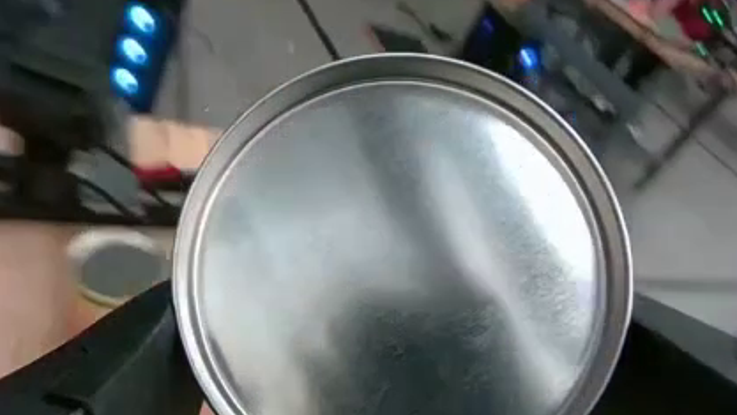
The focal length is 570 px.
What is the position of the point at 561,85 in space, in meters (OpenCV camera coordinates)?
(1.145, -0.728, 3.485)

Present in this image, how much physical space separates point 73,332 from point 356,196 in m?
0.39

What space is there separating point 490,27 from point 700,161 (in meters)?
1.97

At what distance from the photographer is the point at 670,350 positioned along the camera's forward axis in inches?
2.98

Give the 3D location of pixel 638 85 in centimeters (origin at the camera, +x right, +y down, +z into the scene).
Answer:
(141.6, -64.0, 307.3)

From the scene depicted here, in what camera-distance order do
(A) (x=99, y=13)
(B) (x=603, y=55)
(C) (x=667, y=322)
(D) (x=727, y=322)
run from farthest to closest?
(B) (x=603, y=55)
(D) (x=727, y=322)
(A) (x=99, y=13)
(C) (x=667, y=322)

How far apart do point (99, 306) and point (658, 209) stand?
3370 millimetres

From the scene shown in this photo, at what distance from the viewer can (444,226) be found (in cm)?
9.6

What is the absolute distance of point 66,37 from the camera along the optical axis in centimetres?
45.1

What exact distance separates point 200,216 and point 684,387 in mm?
73

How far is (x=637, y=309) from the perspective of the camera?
3.46 inches

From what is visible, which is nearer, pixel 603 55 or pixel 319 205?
pixel 319 205

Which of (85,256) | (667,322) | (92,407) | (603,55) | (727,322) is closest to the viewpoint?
(92,407)

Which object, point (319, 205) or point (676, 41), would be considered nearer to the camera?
point (319, 205)

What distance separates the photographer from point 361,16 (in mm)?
3515

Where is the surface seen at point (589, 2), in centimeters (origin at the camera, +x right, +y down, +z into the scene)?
(119.8, -111.4, 316.6)

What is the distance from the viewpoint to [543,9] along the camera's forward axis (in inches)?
136.76

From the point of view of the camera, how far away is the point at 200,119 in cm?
211.9

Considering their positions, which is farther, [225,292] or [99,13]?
[99,13]

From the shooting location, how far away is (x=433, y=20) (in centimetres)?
403.3

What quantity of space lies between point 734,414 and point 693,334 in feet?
0.05

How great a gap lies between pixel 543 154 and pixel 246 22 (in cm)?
302.6

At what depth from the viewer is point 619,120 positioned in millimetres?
3011
